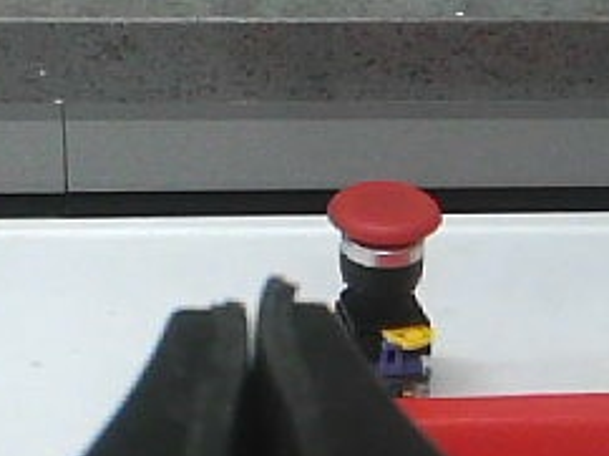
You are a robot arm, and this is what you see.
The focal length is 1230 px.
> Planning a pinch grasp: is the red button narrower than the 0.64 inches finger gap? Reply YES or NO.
NO
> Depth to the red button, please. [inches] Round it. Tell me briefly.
16 inches, roughly.
